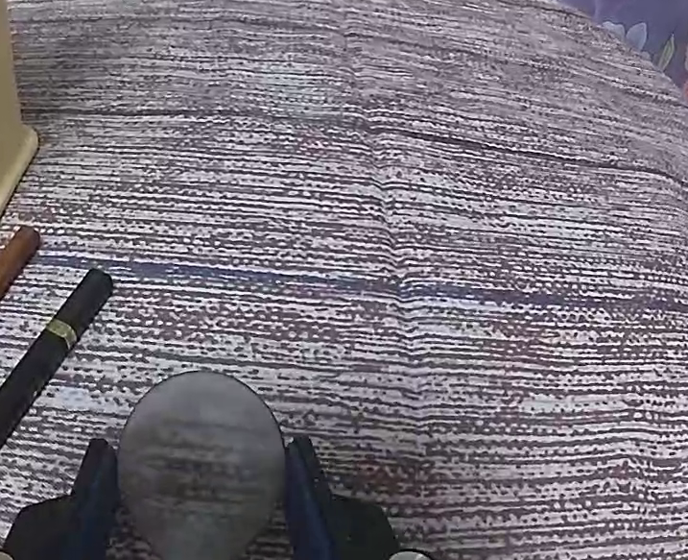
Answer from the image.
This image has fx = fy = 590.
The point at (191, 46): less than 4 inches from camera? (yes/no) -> no
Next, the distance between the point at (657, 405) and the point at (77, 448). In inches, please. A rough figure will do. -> Roughly 6 inches.
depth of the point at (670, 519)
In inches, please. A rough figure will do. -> The point at (670, 519) sits about 5 inches away.
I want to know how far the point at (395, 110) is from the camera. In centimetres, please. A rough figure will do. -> Looks like 23 centimetres.
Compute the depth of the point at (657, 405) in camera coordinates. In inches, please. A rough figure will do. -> The point at (657, 405) sits about 6 inches away.
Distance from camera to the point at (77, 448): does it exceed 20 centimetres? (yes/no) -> no
